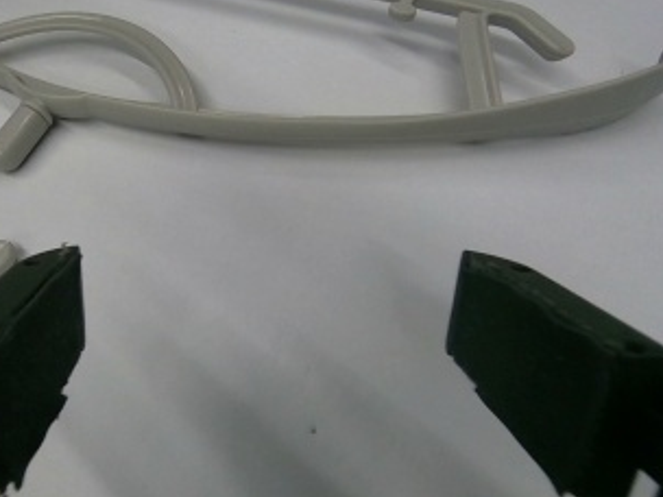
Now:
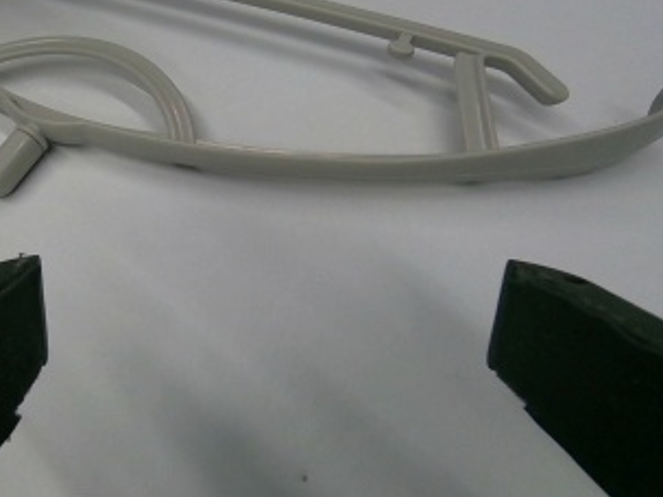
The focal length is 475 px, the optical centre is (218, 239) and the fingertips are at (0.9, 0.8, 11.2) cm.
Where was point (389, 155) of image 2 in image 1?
[391, 117]
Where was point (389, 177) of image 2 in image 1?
[392, 139]
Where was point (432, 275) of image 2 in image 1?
[436, 235]
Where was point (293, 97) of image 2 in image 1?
[294, 63]
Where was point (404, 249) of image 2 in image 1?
[407, 210]
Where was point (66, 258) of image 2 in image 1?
[76, 231]
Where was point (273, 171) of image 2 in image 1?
[276, 137]
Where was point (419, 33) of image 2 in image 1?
out of view
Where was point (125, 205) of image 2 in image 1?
[131, 177]
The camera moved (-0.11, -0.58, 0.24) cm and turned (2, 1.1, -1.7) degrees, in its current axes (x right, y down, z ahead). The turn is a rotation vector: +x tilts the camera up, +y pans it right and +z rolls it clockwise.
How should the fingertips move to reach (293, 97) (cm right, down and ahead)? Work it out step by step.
Match in image 1: (294, 63)
Lens distortion: small
With the camera's turn undone = (294, 63) rotated by (-2, -1.1, 1.7) degrees = (289, 84)
Shift in y = 84 - 97 = -13 px
Pixels from centre = 84 - 239 = -155 px
Depth = (focal length * move down - pixels from centre * move ahead) / shift = (475 * (-0.58) - (-155) * 0.24) / (-13) = (-275.5 - (-37.2)) / (-13) = -238.3 / (-13) = 18.3 cm
Right of the camera = (x - centre x) * depth / focal length = (293 - 218) * 18.3 / 475 = 2.9 cm
Down from the camera = (y - centre y) * depth / focal length = (97 - 239) * 18.3 / 475 = -5.5 cm
From the fingertips = (right, down, depth) - fingertips = (2.9, -5.5, 18.3) - (0.9, 0.8, 11.2) = (2.0, -6.3, 7.1) cm
Between the fingers? no
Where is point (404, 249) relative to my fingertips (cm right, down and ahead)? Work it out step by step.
Match in image 1: (407, 210)
Lens distortion: small
With the camera's turn undone = (407, 210) rotated by (-2, -1.1, 1.7) degrees = (397, 232)
Shift in y = 232 - 249 = -17 px
Pixels from centre = 232 - 239 = -7 px
Depth = (focal length * move down - pixels from centre * move ahead) / shift = (475 * (-0.58) - (-7) * 0.24) / (-17) = (-275.5 - (-1.68)) / (-17) = -273.82 / (-17) = 16.1 cm
Right of the camera = (x - centre x) * depth / focal length = (404 - 218) * 16.1 / 475 = 6.3 cm
Down from the camera = (y - centre y) * depth / focal length = (249 - 239) * 16.1 / 475 = 0.3 cm
From the fingertips = (right, down, depth) - fingertips = (6.3, 0.3, 16.1) - (0.9, 0.8, 11.2) = (5.4, -0.5, 4.9) cm
Between the fingers? no
